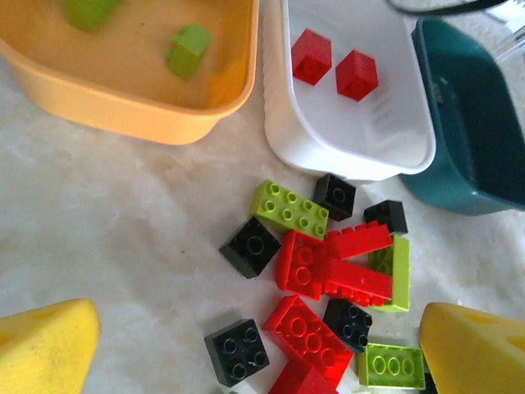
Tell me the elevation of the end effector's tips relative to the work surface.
I'd estimate 14.1 centimeters.
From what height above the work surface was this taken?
It's 23.1 centimeters up.
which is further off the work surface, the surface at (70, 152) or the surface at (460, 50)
It's the surface at (460, 50).
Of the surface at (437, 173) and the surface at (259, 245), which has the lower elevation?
The surface at (259, 245) is lower.
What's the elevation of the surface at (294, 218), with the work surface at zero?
Its height is 1.9 centimeters.
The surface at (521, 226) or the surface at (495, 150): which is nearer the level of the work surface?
The surface at (521, 226) is lower.
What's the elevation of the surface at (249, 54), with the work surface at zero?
It's 6.5 centimeters up.
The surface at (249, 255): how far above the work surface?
It's 2.2 centimeters up.
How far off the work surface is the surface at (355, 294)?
Its height is 2.0 centimeters.
